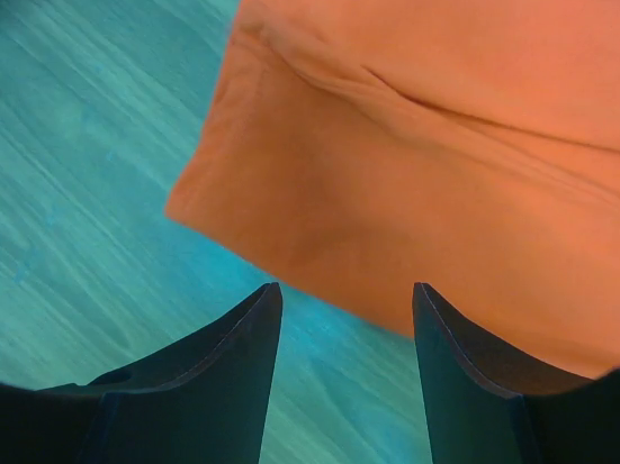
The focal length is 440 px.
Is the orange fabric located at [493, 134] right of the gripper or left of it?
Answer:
right
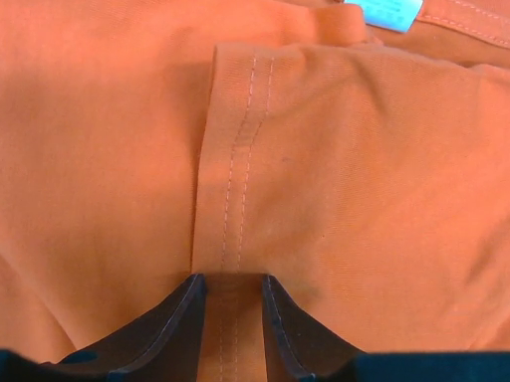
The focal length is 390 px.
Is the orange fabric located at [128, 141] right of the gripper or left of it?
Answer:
left
